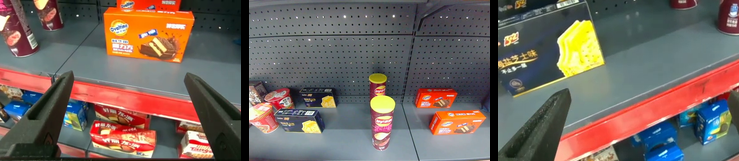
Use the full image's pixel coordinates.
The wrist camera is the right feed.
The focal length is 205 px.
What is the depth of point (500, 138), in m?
0.272
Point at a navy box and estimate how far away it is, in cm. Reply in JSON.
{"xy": [536, 53], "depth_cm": 29.1}
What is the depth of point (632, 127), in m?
0.290
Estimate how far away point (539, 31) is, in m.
0.276
